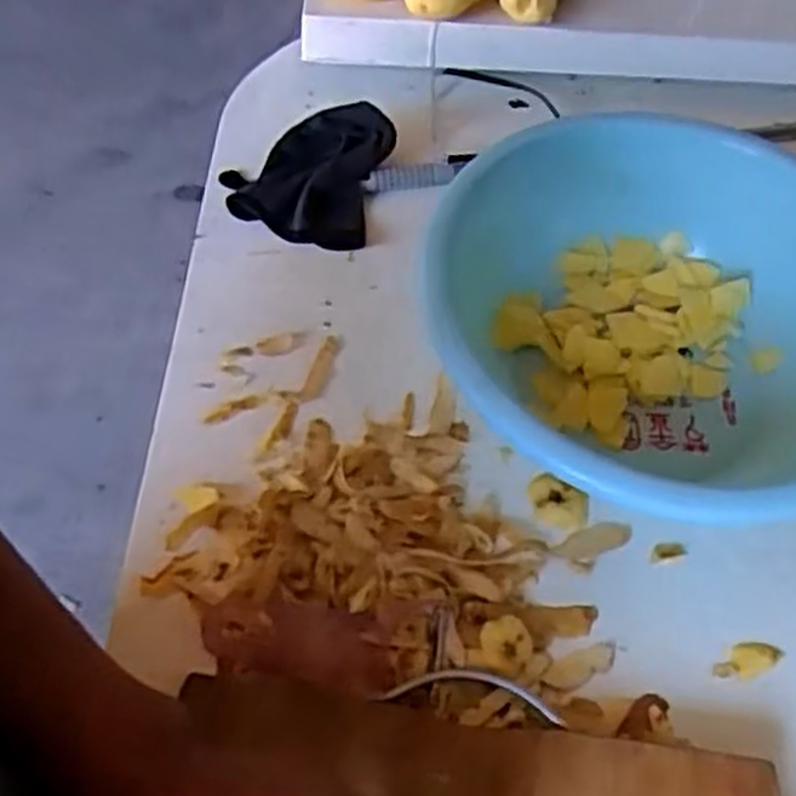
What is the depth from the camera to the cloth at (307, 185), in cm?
78.3
